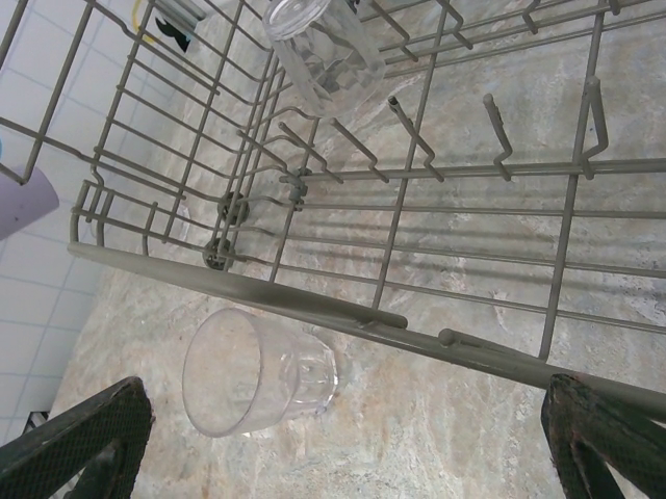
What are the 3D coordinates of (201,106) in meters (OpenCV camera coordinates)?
(-0.202, -0.214, 0.604)

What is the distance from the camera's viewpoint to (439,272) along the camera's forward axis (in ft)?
0.960

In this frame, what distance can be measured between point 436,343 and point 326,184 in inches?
11.44

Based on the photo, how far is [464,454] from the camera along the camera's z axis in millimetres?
247

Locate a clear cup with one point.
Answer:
[324,47]

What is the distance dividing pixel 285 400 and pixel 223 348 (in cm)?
7.0

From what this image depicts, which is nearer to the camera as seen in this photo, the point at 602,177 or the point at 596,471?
the point at 596,471

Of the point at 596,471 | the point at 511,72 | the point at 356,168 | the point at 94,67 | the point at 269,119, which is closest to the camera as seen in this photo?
the point at 596,471

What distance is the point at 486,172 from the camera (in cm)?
29.1

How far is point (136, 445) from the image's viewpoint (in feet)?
0.295

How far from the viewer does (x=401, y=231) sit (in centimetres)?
32.4

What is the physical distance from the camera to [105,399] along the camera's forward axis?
80 millimetres

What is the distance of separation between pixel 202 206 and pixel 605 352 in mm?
449

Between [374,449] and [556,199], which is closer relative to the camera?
[556,199]

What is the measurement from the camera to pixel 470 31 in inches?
13.29

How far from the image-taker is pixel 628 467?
0.220 feet

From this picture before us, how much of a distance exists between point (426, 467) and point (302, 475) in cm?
10.5

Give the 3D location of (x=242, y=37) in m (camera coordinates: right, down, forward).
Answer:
(-0.136, -0.308, 0.586)
